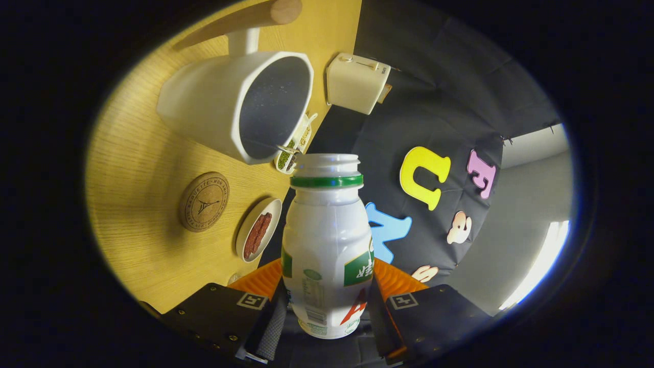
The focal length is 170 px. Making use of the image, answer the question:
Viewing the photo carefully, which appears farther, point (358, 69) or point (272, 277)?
point (358, 69)

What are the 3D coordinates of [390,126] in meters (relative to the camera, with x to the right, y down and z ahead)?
(0.276, -0.338, 0.685)

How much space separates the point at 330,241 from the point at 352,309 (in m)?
0.069

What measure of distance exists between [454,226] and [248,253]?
3.132 feet

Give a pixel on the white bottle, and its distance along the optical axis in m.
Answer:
(327,240), 0.079 m

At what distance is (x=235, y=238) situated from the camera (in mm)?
287

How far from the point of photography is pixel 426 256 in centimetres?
73.6

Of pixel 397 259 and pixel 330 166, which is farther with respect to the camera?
pixel 397 259

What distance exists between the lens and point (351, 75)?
0.314 metres

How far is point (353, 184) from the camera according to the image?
0.276ft

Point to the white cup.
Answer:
[239, 105]

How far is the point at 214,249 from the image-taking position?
0.730 feet

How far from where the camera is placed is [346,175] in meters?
0.083

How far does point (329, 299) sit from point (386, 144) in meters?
0.732

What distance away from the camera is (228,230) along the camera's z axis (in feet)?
0.828

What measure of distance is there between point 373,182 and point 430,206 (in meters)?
0.330

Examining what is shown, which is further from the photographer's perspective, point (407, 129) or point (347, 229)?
point (407, 129)

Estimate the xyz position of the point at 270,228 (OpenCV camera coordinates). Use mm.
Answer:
(-161, 115, 416)

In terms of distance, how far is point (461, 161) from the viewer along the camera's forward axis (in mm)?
686

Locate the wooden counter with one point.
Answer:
(142, 164)
